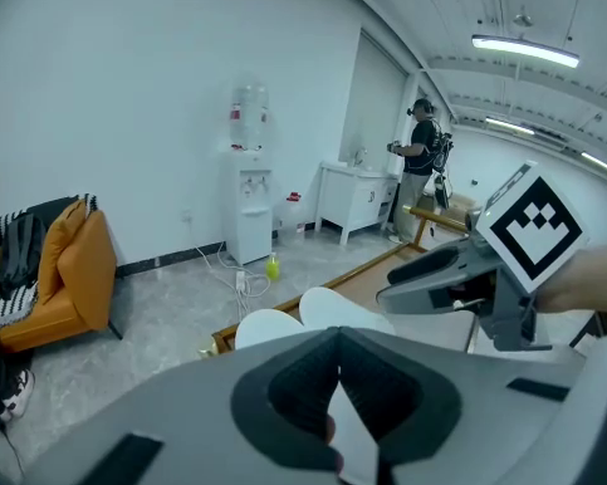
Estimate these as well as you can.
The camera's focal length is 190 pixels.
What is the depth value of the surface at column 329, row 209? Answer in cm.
200.7 cm
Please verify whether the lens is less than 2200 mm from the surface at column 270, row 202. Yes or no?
Yes
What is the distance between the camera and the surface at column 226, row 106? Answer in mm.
1152 mm
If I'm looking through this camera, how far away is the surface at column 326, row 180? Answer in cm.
194.2 cm
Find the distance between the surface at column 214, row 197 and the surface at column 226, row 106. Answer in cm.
68.7 cm
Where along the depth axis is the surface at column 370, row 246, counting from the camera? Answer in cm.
202.1 cm
